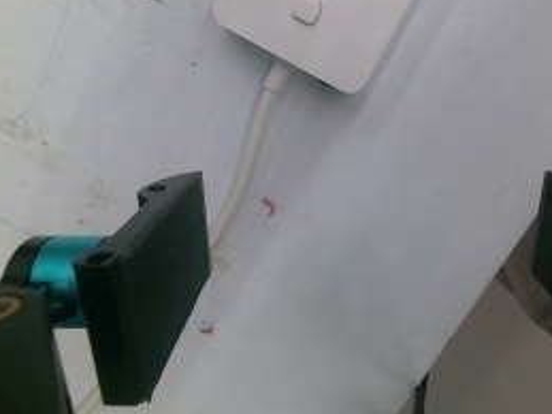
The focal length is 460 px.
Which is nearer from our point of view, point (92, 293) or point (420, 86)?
point (92, 293)

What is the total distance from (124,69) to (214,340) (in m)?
0.178

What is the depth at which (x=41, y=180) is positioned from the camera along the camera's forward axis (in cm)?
29.9

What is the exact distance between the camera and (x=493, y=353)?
3.156 ft

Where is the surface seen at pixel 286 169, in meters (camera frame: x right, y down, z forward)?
(0.007, -0.022, 0.277)

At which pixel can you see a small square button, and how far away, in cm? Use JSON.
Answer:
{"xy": [305, 11], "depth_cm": 22.2}

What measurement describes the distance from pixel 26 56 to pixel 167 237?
244mm

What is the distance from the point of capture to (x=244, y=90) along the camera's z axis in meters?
0.268

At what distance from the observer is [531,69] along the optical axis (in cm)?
24.1

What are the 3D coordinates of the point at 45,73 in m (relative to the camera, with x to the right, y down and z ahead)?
(-0.132, -0.078, 0.281)

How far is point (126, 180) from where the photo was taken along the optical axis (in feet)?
0.958

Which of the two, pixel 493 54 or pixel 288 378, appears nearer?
pixel 493 54

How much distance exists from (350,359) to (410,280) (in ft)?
0.223

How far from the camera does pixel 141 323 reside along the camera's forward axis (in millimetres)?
81

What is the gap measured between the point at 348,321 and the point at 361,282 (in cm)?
2.8

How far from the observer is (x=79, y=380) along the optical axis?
1.096ft

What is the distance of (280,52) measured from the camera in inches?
9.05

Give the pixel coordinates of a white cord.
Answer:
(246, 158)

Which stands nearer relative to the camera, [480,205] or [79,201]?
[480,205]
